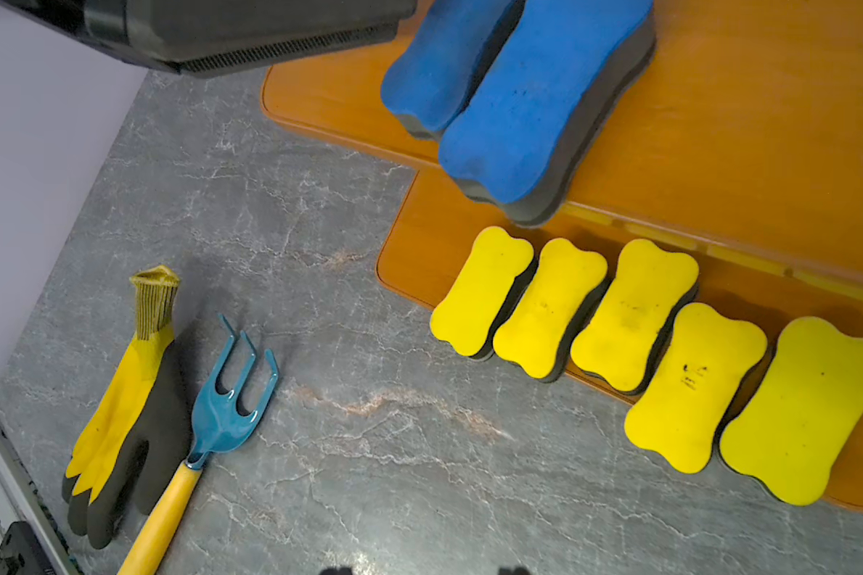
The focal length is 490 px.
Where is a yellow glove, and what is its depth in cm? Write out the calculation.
Position in the image: (136, 435)
Edge pixels: (96, 548), (171, 327)
Size in the image = sqrt((171 - 96)^2 + (548 - 327)^2) = 233 px
Physical size ≈ 18.8 cm
Depth = focal length * physical size / size in the image = 490 * 18.8 / 233 = 39.5 cm
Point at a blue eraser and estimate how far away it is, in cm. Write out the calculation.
Position in the image: (577, 48)
Edge pixels: (499, 52), (606, 117)
Size in the image = sqrt((606 - 499)^2 + (117 - 52)^2) = 125 px
Physical size ≈ 3.7 cm
Depth = focal length * physical size / size in the image = 490 * 3.7 / 125 = 14.5 cm
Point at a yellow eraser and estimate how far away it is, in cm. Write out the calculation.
Position in the image: (829, 372)
Edge pixels: (760, 481), (849, 336)
Size in the image = sqrt((849 - 760)^2 + (481 - 336)^2) = 170 px
Physical size ≈ 6.8 cm
Depth = focal length * physical size / size in the image = 490 * 6.8 / 170 = 19.6 cm
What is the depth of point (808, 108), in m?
0.127
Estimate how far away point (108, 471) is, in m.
0.408
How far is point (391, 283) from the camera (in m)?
0.345
